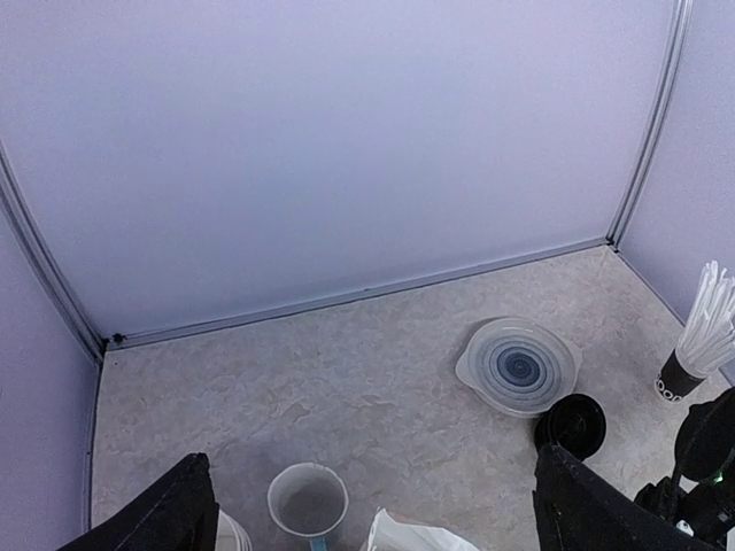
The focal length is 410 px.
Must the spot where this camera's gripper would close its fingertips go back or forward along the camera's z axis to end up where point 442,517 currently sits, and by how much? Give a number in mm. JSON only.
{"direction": "forward", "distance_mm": 349}

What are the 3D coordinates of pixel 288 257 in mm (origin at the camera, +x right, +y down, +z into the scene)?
(-134, -31, 671)

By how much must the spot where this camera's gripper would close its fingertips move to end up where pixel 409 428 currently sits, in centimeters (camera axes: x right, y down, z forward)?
(5.6, 16.4, 44.8)

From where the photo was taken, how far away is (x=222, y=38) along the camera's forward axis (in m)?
0.42

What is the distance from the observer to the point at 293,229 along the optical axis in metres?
0.64

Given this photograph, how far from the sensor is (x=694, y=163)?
636mm

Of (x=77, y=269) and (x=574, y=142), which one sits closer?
(x=77, y=269)

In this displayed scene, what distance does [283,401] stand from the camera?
573 millimetres

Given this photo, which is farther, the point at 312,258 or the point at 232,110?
the point at 312,258

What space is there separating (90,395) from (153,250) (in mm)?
294

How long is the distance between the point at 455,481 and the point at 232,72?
601 millimetres

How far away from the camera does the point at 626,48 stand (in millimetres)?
569

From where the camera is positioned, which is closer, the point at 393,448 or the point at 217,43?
the point at 217,43

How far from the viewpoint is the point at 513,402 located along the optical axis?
0.56 meters

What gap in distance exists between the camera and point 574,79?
59.2 cm

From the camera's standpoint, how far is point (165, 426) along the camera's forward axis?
0.53 metres

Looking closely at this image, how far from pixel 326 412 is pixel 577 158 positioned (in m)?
0.66

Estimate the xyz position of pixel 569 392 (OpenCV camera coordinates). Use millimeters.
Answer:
(306, 177, 553)

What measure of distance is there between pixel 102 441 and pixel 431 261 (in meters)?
0.66

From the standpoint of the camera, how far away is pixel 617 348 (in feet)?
2.09

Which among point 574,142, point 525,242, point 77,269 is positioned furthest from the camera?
point 525,242

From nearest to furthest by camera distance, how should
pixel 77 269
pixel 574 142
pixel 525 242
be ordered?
pixel 77 269 < pixel 574 142 < pixel 525 242

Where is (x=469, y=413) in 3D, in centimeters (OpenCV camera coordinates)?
(14.6, 20.0, 55.7)

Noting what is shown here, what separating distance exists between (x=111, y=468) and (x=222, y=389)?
21.9cm

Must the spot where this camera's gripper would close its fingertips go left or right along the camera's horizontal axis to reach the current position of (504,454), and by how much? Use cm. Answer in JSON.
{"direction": "right", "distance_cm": 18.8}

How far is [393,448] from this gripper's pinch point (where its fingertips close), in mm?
463

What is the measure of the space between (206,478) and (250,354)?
1.870ft
